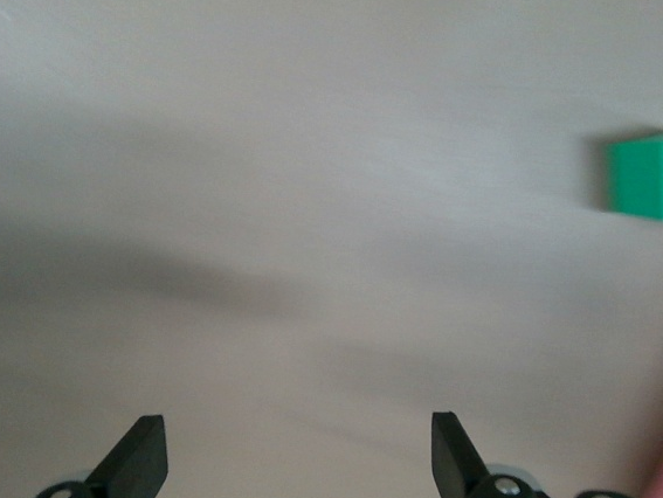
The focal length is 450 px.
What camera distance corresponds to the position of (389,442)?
0.327m

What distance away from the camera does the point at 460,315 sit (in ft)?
1.026

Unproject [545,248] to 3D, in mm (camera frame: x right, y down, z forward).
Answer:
(147, 0, 310)

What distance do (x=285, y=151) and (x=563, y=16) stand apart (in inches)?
7.47

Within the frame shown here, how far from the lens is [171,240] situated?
277mm

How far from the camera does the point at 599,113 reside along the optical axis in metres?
0.293

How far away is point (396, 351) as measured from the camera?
31.3cm

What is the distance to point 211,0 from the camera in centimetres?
25.3

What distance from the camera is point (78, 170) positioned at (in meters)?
0.261

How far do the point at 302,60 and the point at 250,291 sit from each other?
0.474 ft

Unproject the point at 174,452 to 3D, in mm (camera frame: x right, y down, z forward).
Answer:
(-108, 140, 306)

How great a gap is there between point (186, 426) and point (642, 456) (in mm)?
355

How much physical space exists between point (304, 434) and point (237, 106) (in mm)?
224

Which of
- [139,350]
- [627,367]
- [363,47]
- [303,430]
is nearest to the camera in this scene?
[363,47]

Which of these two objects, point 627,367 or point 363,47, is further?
point 627,367

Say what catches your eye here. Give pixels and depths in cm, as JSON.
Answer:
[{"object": "green cube", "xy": [656, 174], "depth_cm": 26.7}]

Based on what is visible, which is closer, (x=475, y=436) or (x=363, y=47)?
(x=363, y=47)

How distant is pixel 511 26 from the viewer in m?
0.276
